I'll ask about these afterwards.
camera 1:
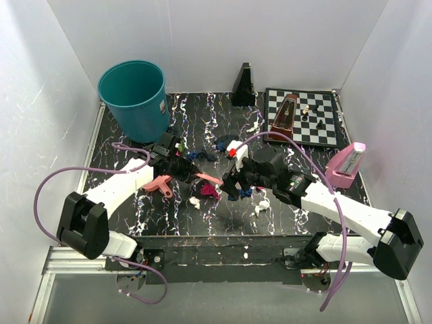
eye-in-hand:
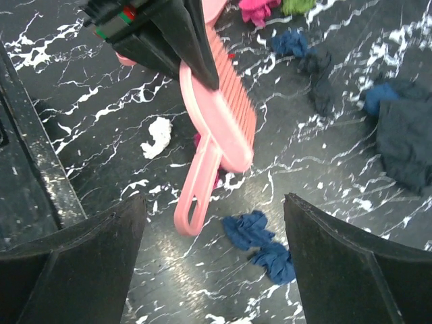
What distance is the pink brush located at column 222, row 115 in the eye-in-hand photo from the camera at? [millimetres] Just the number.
232
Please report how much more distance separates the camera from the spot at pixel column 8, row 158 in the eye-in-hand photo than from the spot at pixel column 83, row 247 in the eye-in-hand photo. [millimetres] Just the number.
257
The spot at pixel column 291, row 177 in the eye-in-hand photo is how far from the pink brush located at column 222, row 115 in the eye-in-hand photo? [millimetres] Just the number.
131
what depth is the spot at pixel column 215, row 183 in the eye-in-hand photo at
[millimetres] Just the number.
308
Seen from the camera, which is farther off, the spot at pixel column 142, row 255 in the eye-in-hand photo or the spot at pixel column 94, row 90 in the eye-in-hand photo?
spot at pixel column 94, row 90 in the eye-in-hand photo
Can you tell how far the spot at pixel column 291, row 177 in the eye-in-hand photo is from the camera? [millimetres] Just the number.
314
